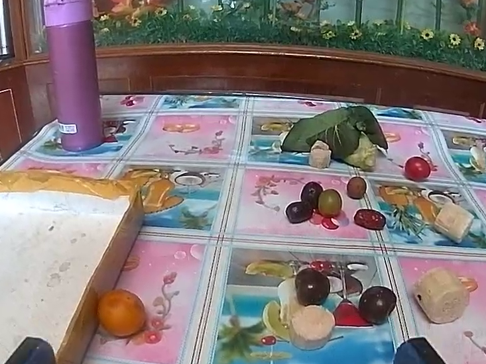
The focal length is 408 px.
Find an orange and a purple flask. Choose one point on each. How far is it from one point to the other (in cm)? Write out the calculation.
Orange: at (121, 312), depth ~ 25.4 cm
Purple flask: at (75, 69), depth ~ 46.9 cm
Offset across the image ~ 28.2 cm
Depth offset = 46.9 - 25.4 = 21.5 cm
Straight-line distance = sqrt(offset across the image**2 + depth offset**2) = sqrt(28.2**2 + 21.5**2) = 35.5 cm
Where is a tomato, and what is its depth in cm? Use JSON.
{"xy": [417, 167], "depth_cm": 44.2}
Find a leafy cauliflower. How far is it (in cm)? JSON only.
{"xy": [339, 135], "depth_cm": 47.3}
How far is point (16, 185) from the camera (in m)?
0.374
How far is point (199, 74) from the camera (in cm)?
130.6
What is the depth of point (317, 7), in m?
1.214
